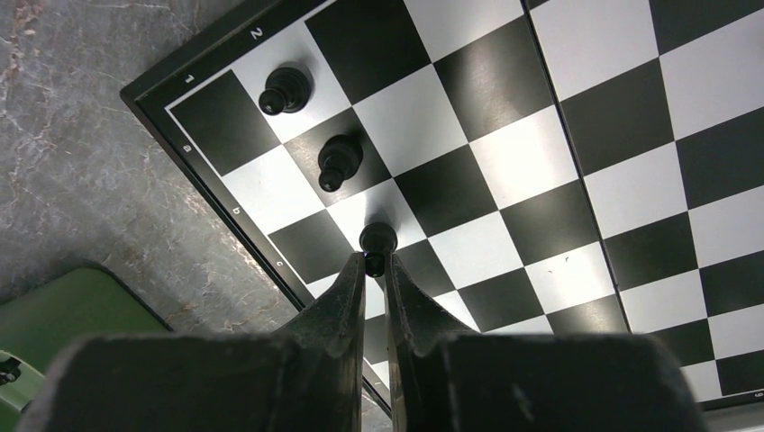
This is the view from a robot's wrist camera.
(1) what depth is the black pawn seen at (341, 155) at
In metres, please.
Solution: 0.14 m.
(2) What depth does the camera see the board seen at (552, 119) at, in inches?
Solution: 5 in.
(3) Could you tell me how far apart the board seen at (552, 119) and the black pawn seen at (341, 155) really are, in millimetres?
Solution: 76 mm.
